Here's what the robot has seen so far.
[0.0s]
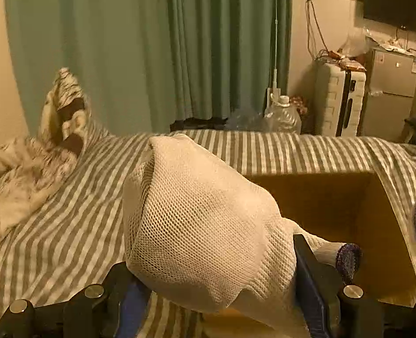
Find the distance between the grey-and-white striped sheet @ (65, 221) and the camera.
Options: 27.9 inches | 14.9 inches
14.9 inches
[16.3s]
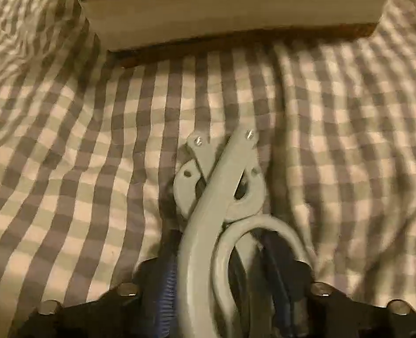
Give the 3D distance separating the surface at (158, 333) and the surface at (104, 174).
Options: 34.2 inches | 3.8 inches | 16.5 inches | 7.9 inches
3.8 inches
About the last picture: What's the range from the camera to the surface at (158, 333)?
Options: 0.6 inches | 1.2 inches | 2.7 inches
2.7 inches
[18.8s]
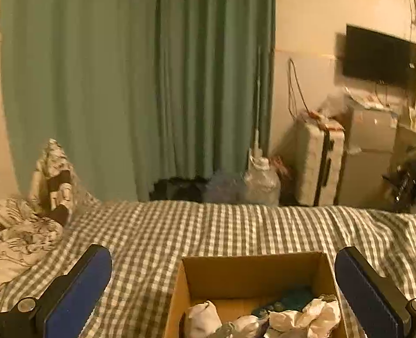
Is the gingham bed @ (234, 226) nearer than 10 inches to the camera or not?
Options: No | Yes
No
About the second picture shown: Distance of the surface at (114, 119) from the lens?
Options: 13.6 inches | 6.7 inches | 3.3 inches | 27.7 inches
6.7 inches
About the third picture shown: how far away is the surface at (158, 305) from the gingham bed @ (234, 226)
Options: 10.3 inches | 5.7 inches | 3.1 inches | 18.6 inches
10.3 inches
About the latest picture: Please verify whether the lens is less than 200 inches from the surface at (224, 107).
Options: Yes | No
Yes
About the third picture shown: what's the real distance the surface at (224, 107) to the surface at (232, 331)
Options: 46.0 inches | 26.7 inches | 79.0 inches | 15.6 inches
79.0 inches
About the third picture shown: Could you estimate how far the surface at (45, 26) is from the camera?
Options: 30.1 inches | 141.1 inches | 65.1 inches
30.1 inches
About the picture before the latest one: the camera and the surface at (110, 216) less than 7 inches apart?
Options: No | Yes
Yes
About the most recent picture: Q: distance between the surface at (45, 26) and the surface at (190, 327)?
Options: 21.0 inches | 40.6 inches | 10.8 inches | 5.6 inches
40.6 inches
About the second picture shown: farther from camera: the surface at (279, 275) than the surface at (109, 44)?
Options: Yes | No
No
